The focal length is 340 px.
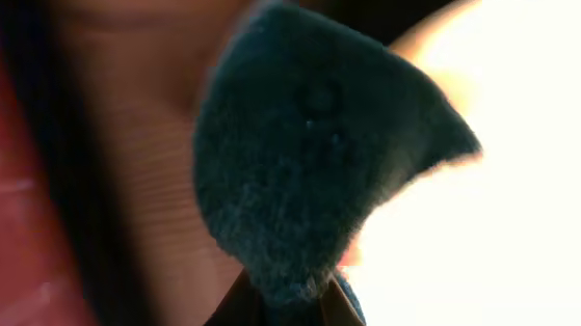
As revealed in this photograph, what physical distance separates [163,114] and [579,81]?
0.500ft

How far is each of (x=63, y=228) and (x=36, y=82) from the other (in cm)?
6.6

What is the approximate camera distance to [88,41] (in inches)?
5.16

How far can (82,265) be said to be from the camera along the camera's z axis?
0.515 ft

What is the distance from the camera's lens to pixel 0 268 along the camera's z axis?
0.162 metres

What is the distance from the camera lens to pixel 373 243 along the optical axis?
0.144 m

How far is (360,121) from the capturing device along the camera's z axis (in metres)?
0.068

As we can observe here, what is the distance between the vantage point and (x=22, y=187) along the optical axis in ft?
0.493

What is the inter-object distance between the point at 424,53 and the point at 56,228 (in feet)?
0.572

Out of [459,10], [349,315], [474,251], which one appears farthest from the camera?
[474,251]

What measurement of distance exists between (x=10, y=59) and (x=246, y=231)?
0.139 m

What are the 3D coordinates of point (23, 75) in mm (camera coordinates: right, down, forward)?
(-112, -37, 137)

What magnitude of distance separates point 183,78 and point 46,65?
59mm

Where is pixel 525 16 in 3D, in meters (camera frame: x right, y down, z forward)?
(0.077, -0.048, 0.110)

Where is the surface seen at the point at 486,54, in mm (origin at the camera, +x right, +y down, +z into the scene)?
(67, -37, 115)

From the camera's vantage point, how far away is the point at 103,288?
15.9 cm

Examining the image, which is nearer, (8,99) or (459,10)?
(459,10)

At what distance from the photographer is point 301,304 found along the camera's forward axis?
0.070 meters

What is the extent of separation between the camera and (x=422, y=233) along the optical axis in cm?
13.8

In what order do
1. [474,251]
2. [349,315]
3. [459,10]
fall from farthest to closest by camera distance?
[474,251] → [459,10] → [349,315]

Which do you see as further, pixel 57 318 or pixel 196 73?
pixel 57 318

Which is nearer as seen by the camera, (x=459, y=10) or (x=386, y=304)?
(x=459, y=10)

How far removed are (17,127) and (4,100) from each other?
0.012 metres
